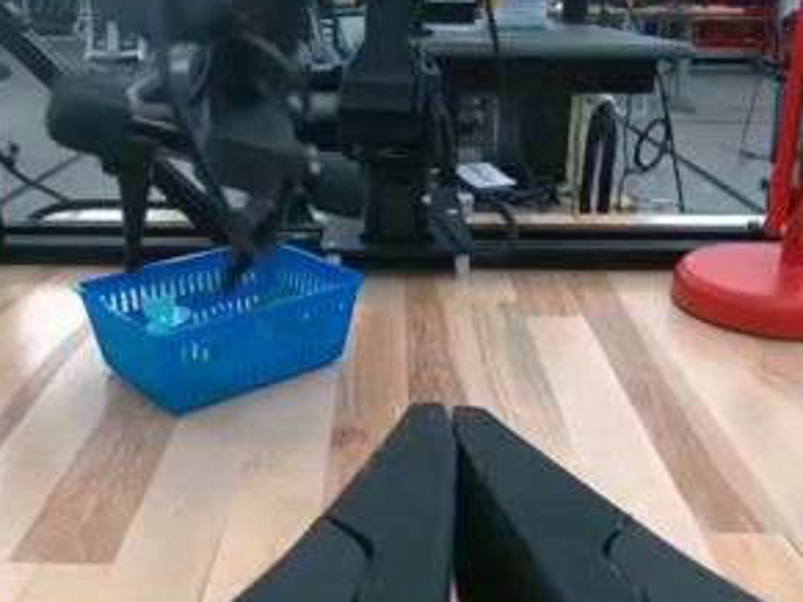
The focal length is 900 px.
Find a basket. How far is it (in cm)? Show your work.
Position in the image: (263, 335)
Endpoints: (102, 354), (354, 293)
Span in pixels = √((354 - 102)² + (354 - 293)²) = 259 px
Real span ≈ 15.6 cm
Depth = focal length · real span / span in pixels = 900 · 15.6 / 259 = 54.2 cm
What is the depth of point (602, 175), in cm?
152.6
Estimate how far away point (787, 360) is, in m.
0.583
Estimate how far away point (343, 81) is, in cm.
69.9
